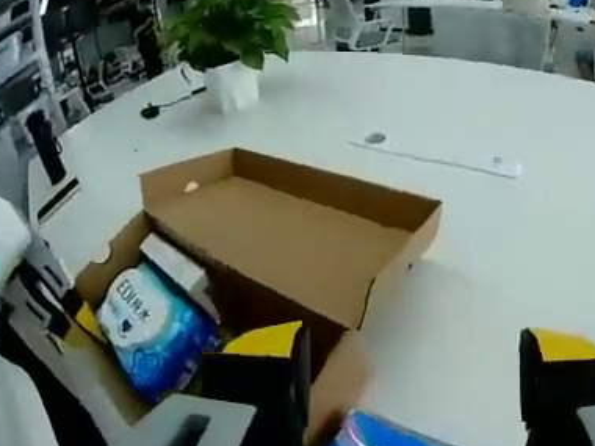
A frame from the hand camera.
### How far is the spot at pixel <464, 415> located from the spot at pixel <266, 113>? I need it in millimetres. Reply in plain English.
The spot at pixel <266, 113> lies at a distance from the spot at pixel <464, 415> of about 723 mm.

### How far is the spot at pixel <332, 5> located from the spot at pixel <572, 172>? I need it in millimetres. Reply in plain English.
The spot at pixel <572, 172> lies at a distance from the spot at pixel <332, 5> of about 2500 mm.

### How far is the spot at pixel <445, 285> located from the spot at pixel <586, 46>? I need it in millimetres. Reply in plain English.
The spot at pixel <586, 46> lies at a distance from the spot at pixel <445, 285> of about 2689 mm.

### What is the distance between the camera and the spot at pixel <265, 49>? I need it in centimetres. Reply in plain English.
From where the picture was taken, the spot at pixel <265, 49> is about 73 cm away.

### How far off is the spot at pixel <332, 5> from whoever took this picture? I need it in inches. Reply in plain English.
The estimated depth of the spot at pixel <332, 5> from the camera is 88 in.

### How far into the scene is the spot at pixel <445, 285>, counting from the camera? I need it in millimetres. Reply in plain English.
The spot at pixel <445, 285> is at a depth of 304 mm.

